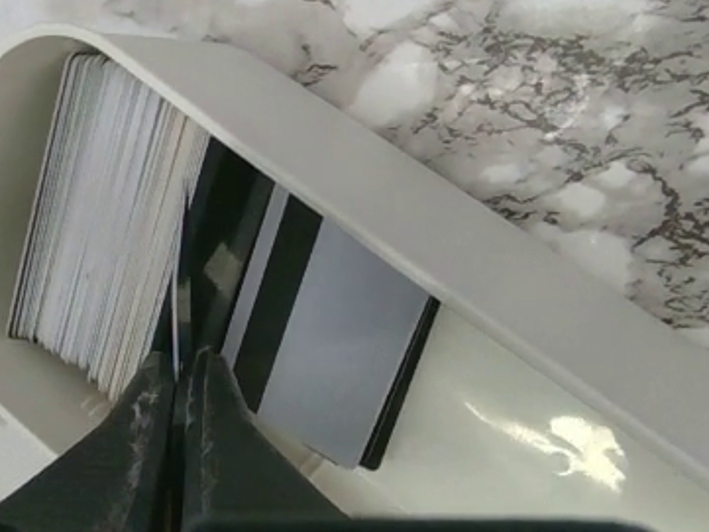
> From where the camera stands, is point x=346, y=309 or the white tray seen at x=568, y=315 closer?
The white tray seen at x=568, y=315 is closer.
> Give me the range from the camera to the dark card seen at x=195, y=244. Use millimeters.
Somewhere near 223 millimeters.
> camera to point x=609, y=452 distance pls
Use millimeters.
242 millimeters.
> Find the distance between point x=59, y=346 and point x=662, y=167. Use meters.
They're about 0.165 meters apart.
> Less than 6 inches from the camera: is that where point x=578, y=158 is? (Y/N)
N
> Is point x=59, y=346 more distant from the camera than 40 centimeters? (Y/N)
N
